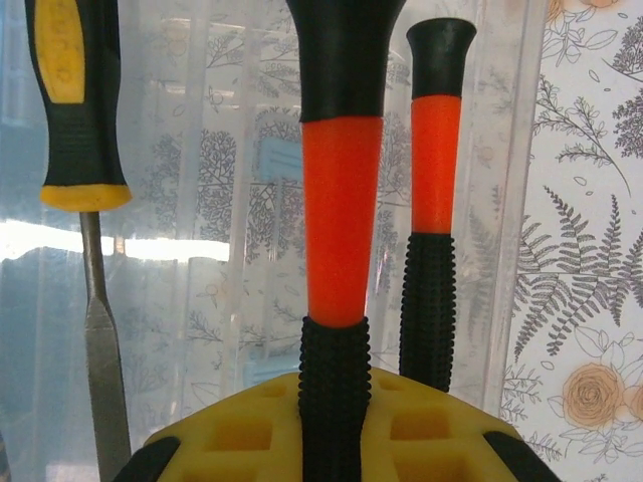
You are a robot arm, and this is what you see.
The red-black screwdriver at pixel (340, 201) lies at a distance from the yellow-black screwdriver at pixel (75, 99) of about 63 mm.
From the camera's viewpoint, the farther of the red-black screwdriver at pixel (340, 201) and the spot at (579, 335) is the spot at (579, 335).
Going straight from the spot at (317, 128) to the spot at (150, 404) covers 203 mm.
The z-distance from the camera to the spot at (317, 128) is 56 mm.
